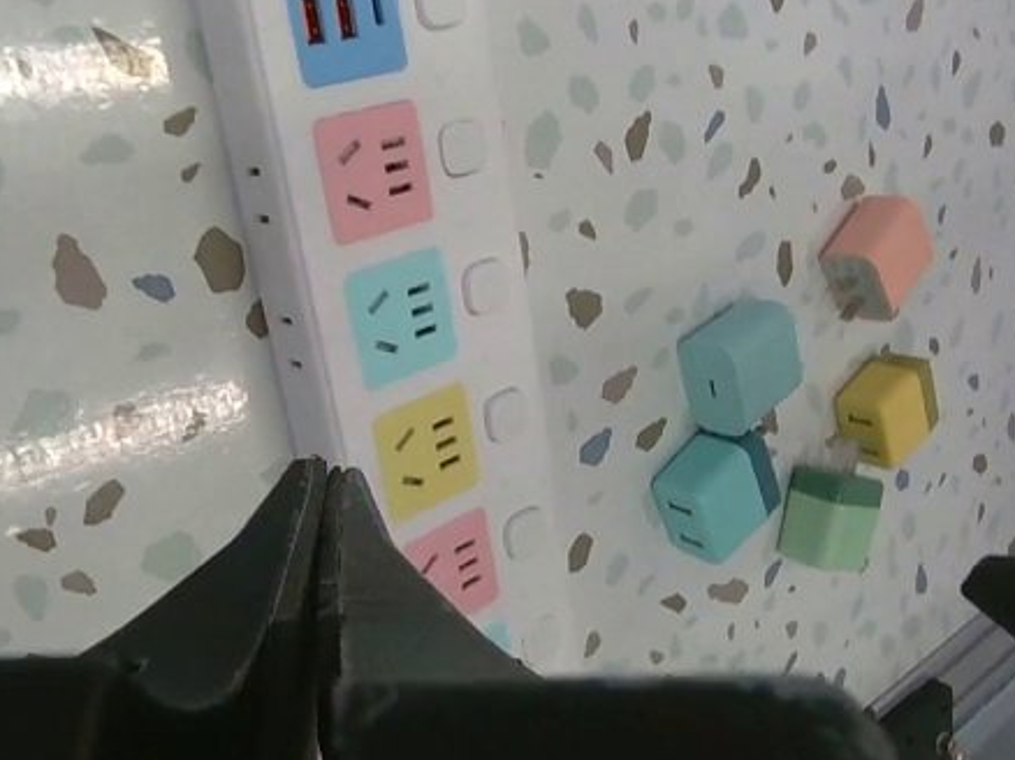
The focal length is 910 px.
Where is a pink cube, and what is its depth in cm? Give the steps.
Location: (879, 253)
Edges: (842, 306), (914, 204)
Apparent size = √((914 - 842)² + (306 - 204)²) = 125 px
True size ≈ 5.6 cm
Depth = focal length · true size / apparent size = 910 · 5.6 / 125 = 40.8 cm
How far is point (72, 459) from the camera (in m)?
0.240
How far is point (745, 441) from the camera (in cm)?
36.8
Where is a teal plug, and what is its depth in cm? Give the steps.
Location: (740, 360)
Edges: (688, 402), (796, 329)
Apparent size = √((796 - 688)² + (402 - 329)²) = 130 px
True size ≈ 5.3 cm
Depth = focal length · true size / apparent size = 910 · 5.3 / 130 = 37.1 cm
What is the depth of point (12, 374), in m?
0.229
